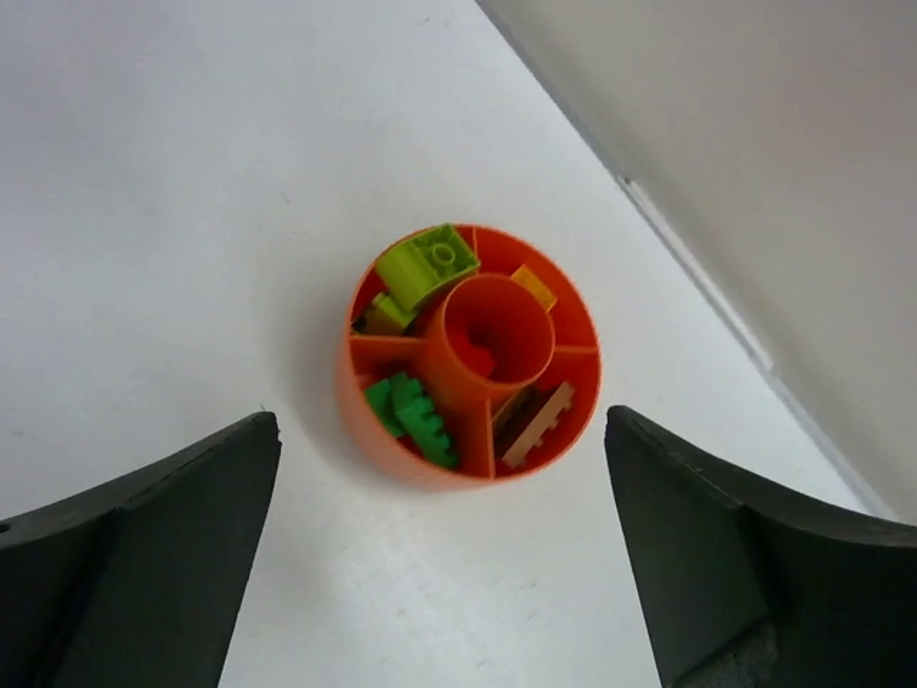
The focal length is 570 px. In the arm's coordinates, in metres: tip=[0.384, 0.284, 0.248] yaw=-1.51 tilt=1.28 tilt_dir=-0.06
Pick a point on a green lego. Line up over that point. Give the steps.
Green lego: pixel (434, 258)
Spot straight below the gripper: (321, 509)
Error right in the picture ≈ 0.033 m
Error up in the picture ≈ 0.120 m
Picture right, in the arm's axes = (cos(yaw), sin(yaw)) = (cos(-1.51), sin(-1.51)) = (0.061, -0.998)
Picture up, in the arm's axes = (-sin(yaw), cos(yaw)) = (0.998, 0.061)
Move = error right * picture right + error up * picture up = 0.033 * (0.061, -0.998) + 0.120 * (0.998, 0.061) = (0.122, -0.026) m
New position = tip + move = (0.384, 0.284) + (0.122, -0.026) = (0.506, 0.258) m
Length of the move = sqrt(0.122^2 + (-0.026)^2) = 0.125 m
Lined up before moving (within 0.02 m)? 0.125 >= 0.02, so no
